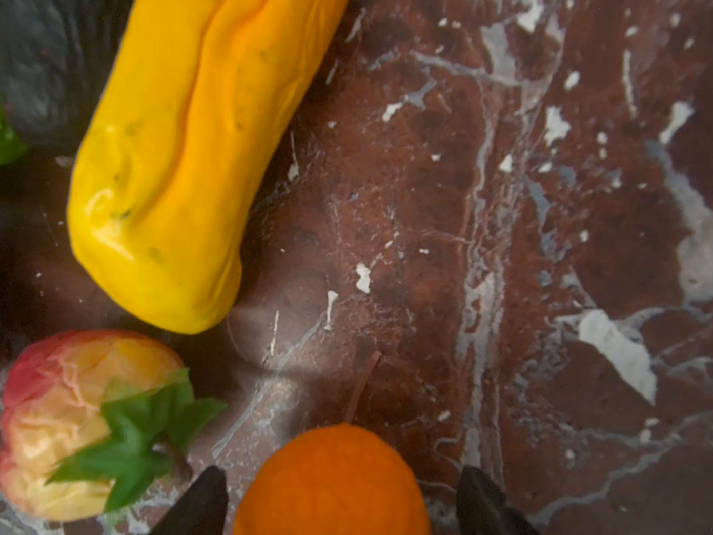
Calculate the distance from the spot at (x=174, y=229) to the spot at (x=384, y=15). Use cm. Format: JSON
=> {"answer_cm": 8.7}
How much is the distance from the spot at (x=422, y=246) to the spot at (x=165, y=15) (cm)? Format: JSON
=> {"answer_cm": 8.4}
The spot at (x=384, y=15) is how far from the camera (cm)? Format: JSON
=> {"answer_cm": 11.1}
Is the spot at (x=422, y=246) nearer the camera than the spot at (x=174, y=229) is? Format: JSON
=> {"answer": false}
Work out how far the spot at (x=318, y=225) is from the camera's viewpoint. Use cm. Format: JSON
=> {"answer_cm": 11.5}
Quick one: depth of the spot at (x=612, y=80) (cm)? Format: JSON
=> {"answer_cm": 10.0}
Camera-to-spot at (x=705, y=187) range (cm)? Format: JSON
=> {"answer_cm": 9.6}
Looking at this photo, what's the depth of the spot at (x=165, y=15) (cm)? Format: JSON
=> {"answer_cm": 7.7}
